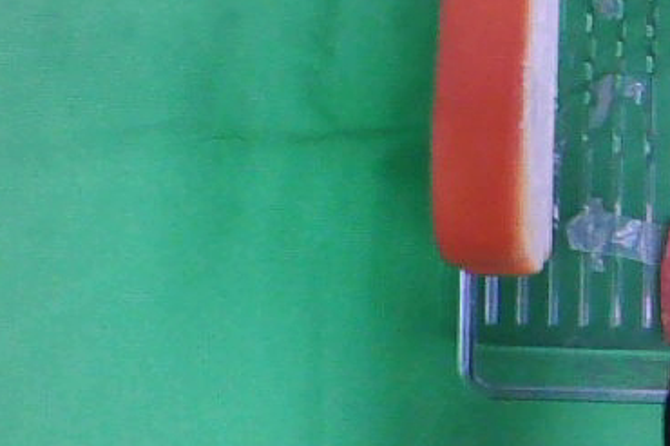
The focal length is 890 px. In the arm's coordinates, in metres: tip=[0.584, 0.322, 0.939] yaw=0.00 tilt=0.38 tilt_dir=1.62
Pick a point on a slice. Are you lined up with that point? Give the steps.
Slice: at (491, 149)
Spot straight below the gripper: (308, 246)
Gap right in the picture: about 0.039 m
Gap up in the picture: about 0.034 m
Picture right, in the arm's axes = (cos(yaw), sin(yaw)) = (cos(0.00), sin(0.00)) = (1.000, 0.000)
Picture up, in the arm's axes = (-sin(yaw), cos(yaw)) = (0.000, 1.000)
Move = gap right * picture right + gap up * picture up = 0.039 * (1.000, 0.000) + 0.034 * (0.000, 1.000) = (0.039, 0.034) m
New position = tip + move = (0.584, 0.322) + (0.039, 0.034) = (0.623, 0.356) m
Length of the move = sqrt(0.039^2 + 0.034^2) = 0.052 m
Lined up (within 0.02 m)? 0.052 >= 0.02, so no
